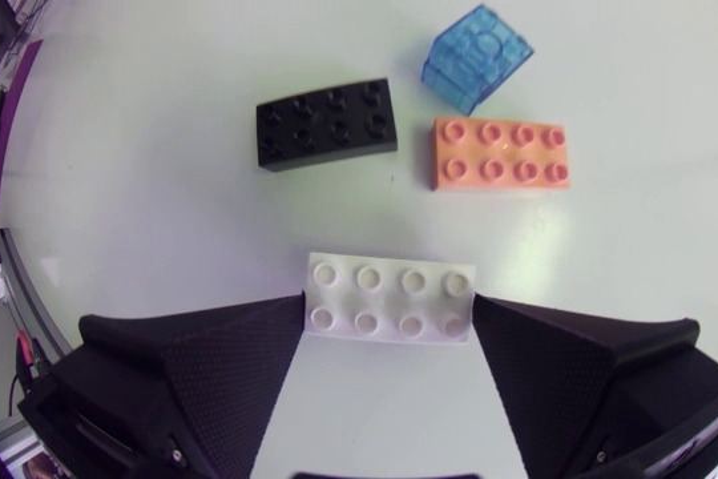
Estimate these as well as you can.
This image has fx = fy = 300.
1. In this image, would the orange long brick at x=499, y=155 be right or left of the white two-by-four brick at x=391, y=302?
right
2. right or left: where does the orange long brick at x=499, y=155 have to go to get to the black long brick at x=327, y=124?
left
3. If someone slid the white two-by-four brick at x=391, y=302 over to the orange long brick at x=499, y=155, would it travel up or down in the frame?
up
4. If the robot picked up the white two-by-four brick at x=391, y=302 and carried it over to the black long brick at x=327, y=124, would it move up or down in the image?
up
